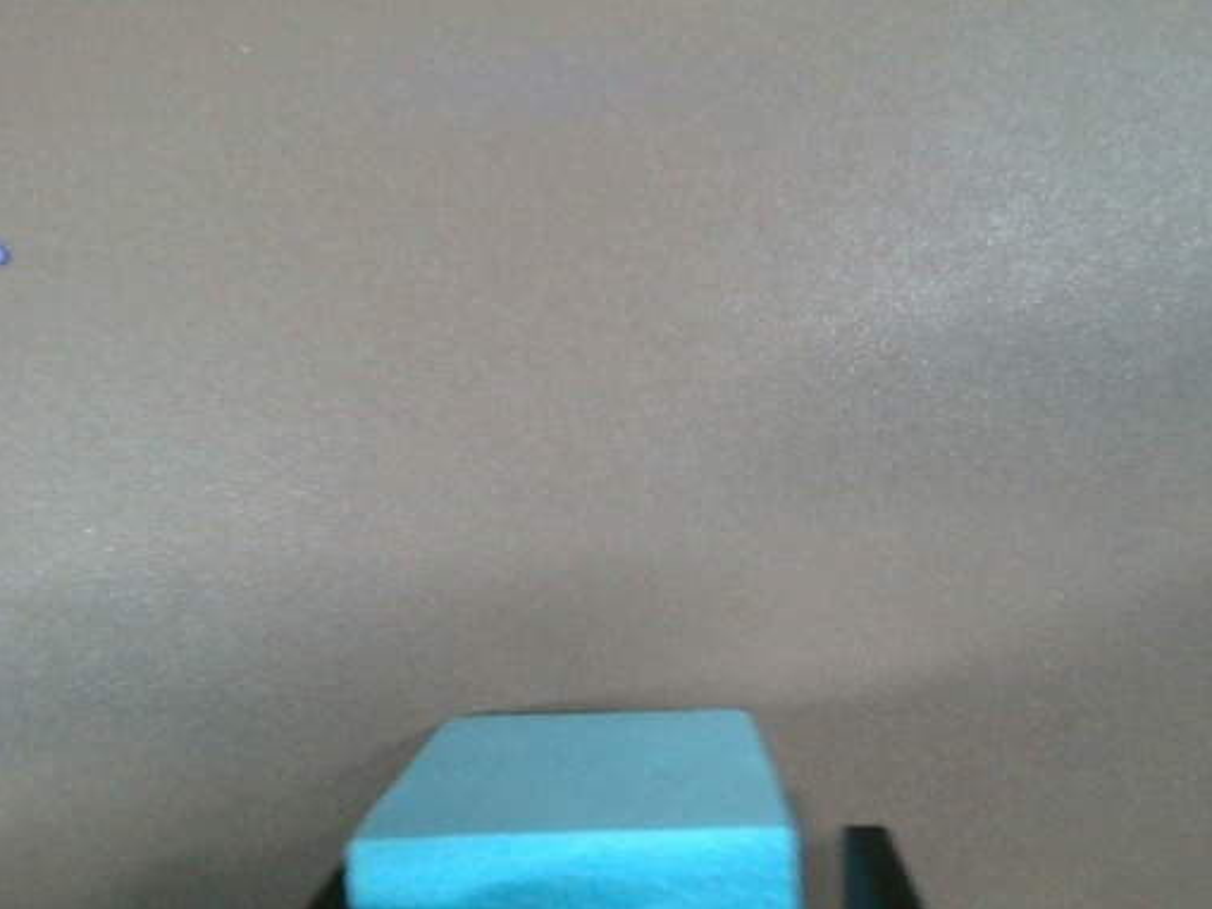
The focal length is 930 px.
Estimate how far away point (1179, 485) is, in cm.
18.3
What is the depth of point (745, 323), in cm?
17.9
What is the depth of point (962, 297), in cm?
17.9
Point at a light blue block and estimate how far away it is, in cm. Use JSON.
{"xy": [573, 883], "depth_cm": 12.1}
